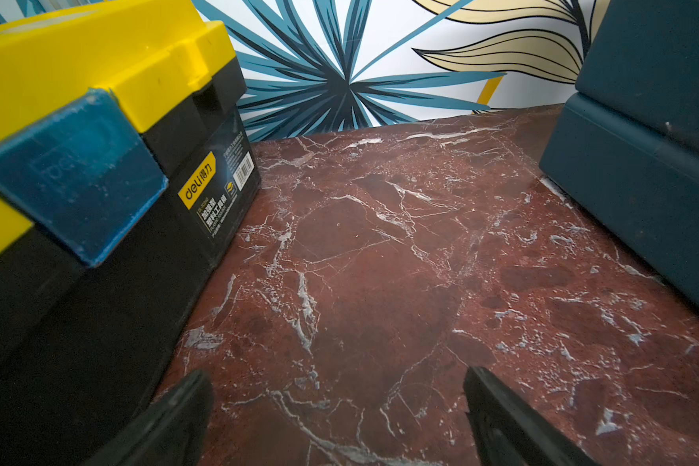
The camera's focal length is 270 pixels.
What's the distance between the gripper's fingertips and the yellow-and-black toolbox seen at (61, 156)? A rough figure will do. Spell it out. six inches
